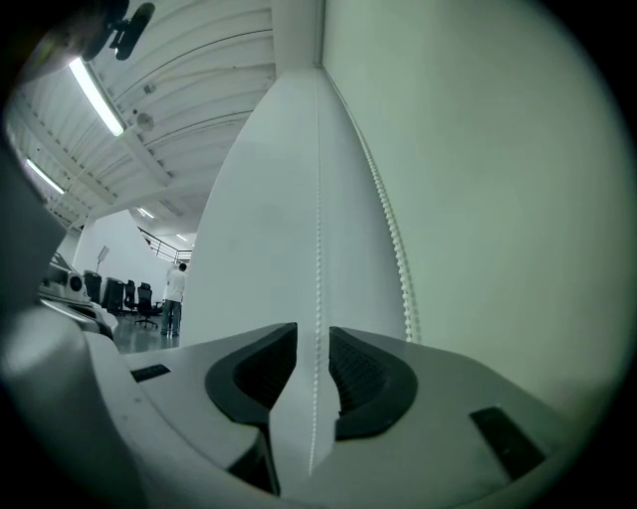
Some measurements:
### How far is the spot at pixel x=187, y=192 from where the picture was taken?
approximately 162.4 cm

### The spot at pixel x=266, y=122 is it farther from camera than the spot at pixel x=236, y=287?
yes

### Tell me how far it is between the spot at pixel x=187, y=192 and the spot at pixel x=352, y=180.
approximately 244.4 cm

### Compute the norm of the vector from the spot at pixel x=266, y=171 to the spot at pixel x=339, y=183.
approximately 9.8 cm

